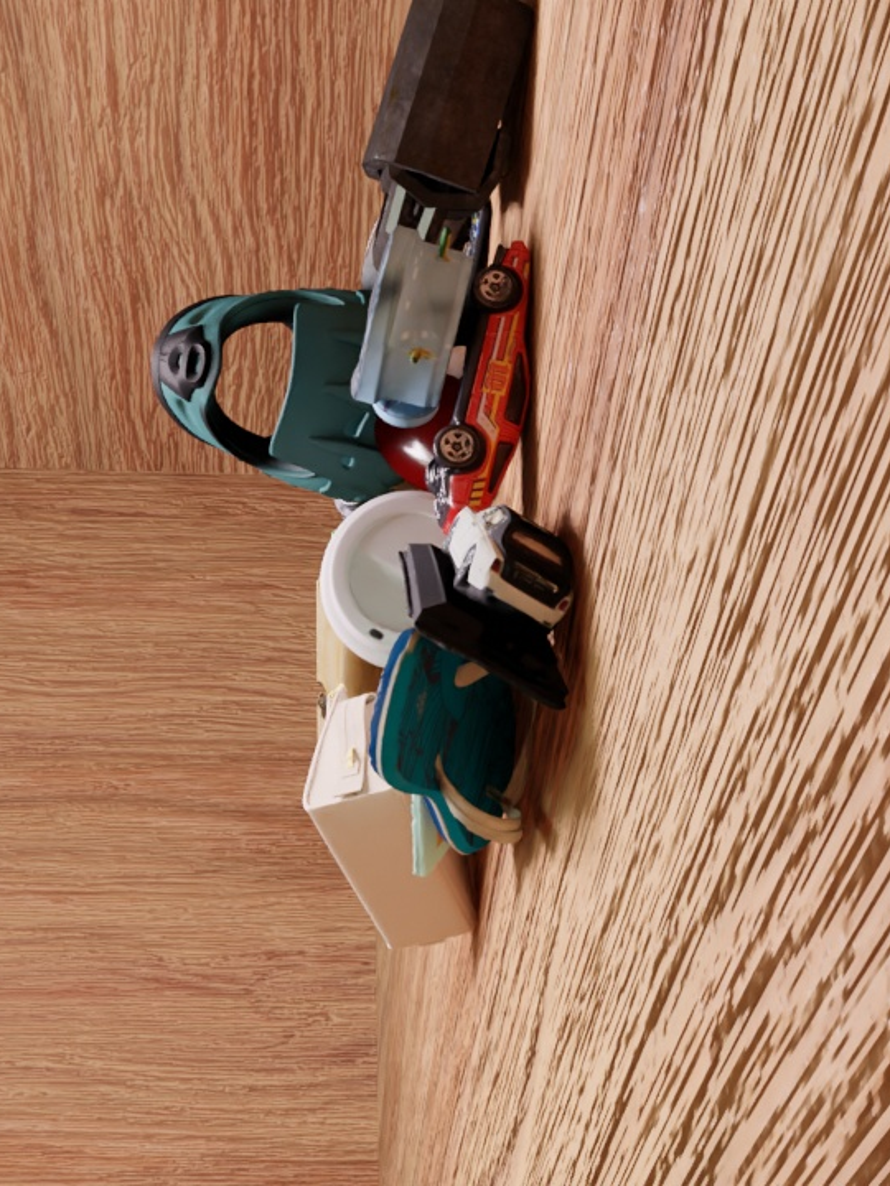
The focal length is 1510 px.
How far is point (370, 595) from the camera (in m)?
1.338
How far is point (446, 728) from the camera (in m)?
0.847
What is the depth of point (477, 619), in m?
0.793
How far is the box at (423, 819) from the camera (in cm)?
98.5
